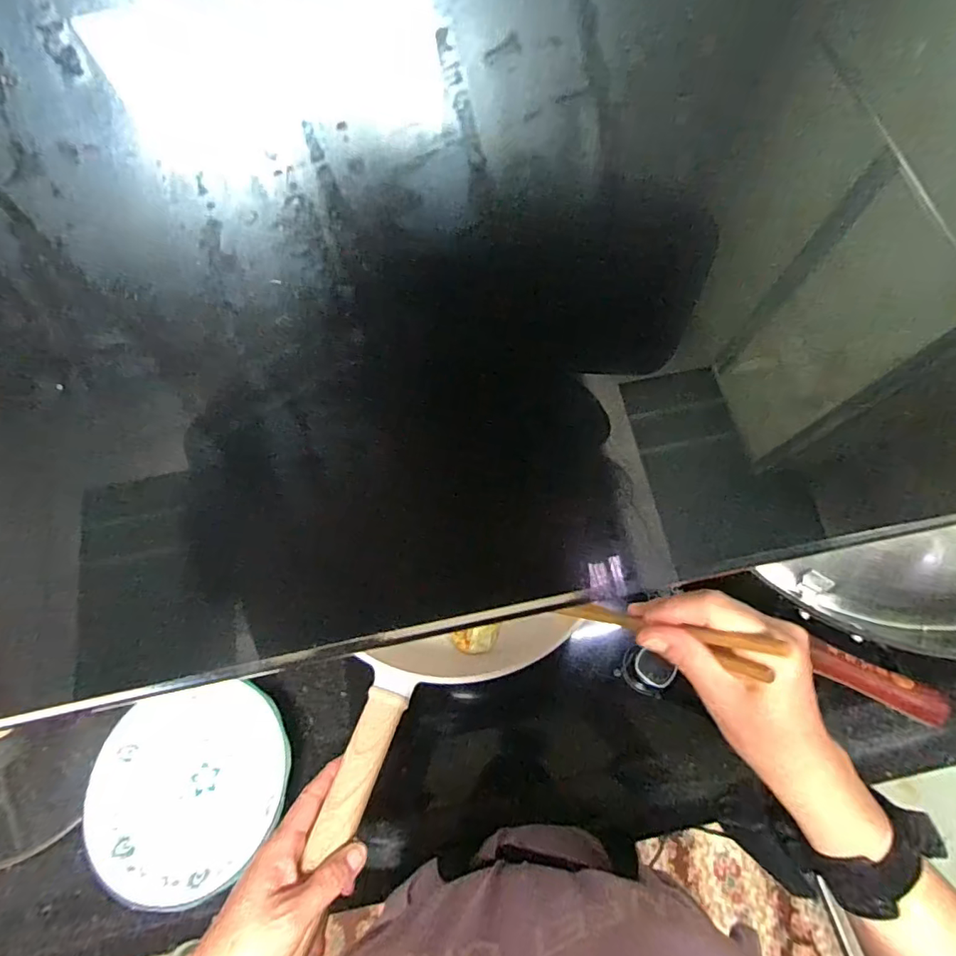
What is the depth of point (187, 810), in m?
0.51
